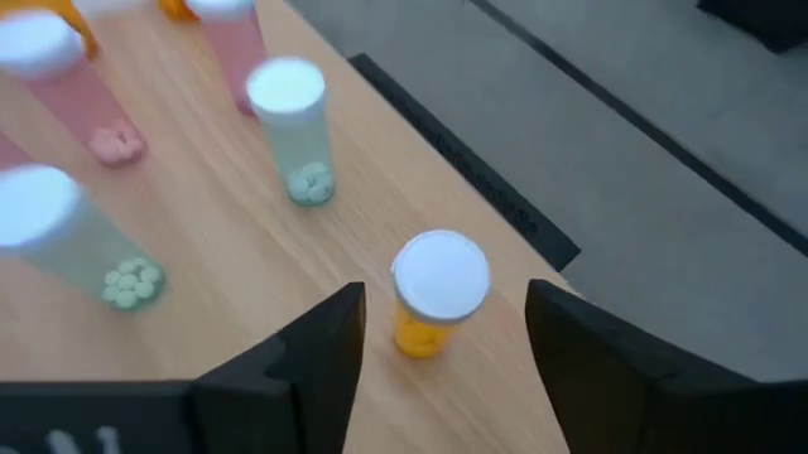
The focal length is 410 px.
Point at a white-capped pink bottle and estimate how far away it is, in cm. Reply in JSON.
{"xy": [234, 33], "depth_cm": 17.2}
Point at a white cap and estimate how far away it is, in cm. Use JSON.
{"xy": [442, 275], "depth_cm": 11.1}
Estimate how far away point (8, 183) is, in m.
0.11
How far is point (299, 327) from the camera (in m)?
0.08
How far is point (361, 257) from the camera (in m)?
0.18
